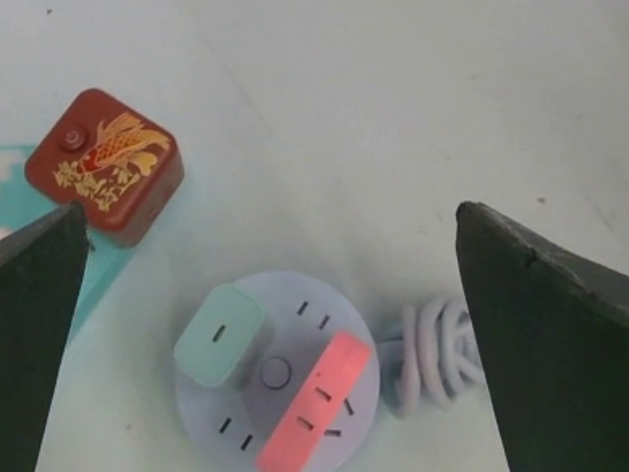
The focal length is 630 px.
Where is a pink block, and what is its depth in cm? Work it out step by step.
Position in the image: (316, 409)
Opposite edges: (294, 397), (332, 420)
Size in the image = √((332 - 294)² + (420 - 397)²) = 44 px
Real size ≈ 1.7 cm
Distance = focal length · real size / size in the image = 630 · 1.7 / 44 = 24.3 cm
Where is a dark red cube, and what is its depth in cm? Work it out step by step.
Position in the image: (104, 164)
Opposite edges: (53, 127), (166, 203)
Size in the image = √((166 - 53)² + (203 - 127)²) = 136 px
Real size ≈ 6.8 cm
Distance = focal length · real size / size in the image = 630 · 6.8 / 136 = 31.5 cm
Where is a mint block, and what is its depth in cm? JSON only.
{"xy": [222, 337], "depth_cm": 27.4}
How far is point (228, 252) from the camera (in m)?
0.36
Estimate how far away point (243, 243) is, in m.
0.36
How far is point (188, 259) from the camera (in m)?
0.36
